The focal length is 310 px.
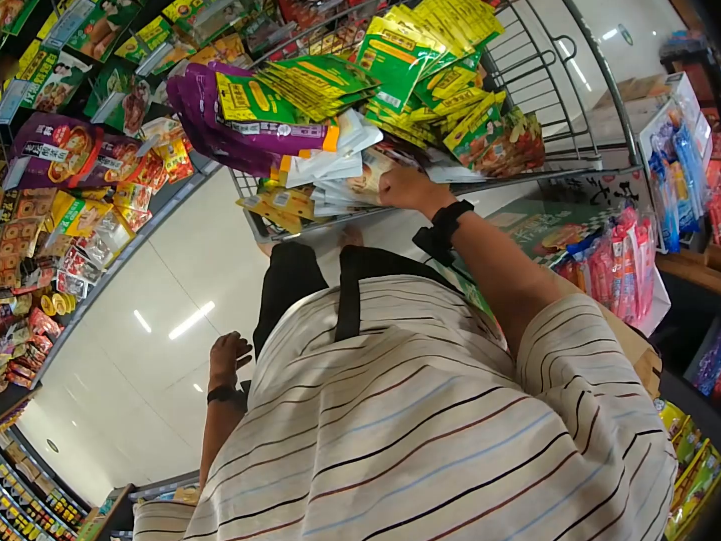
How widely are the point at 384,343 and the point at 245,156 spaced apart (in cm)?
44.2

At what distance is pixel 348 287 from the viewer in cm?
39.5

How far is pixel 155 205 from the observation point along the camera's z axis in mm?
1042

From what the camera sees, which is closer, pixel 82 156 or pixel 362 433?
pixel 362 433

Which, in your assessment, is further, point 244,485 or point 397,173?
point 397,173

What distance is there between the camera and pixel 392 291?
384mm

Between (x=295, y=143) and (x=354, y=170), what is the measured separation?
0.417 feet

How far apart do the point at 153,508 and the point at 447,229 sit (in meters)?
0.493

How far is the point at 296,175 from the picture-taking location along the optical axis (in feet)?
2.027

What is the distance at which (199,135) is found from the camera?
408 millimetres

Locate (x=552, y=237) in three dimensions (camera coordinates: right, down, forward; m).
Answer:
(0.562, -0.092, 0.760)

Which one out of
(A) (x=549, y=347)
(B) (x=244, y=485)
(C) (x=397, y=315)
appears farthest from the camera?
(C) (x=397, y=315)

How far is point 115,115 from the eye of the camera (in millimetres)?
481

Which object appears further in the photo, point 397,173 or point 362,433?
point 397,173

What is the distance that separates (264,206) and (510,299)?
45.7 cm

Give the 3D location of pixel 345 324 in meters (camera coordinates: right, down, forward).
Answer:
(-0.015, 0.057, 0.325)

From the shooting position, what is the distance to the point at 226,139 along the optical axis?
457 millimetres

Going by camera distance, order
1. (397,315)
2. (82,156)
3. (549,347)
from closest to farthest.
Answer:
(549,347) → (397,315) → (82,156)

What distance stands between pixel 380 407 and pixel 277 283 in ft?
2.253

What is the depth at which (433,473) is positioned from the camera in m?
0.132

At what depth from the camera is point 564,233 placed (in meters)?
0.736

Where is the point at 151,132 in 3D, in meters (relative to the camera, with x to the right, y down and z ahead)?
(-0.600, -0.421, 0.688)

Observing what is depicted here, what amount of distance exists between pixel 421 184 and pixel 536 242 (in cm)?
56.2
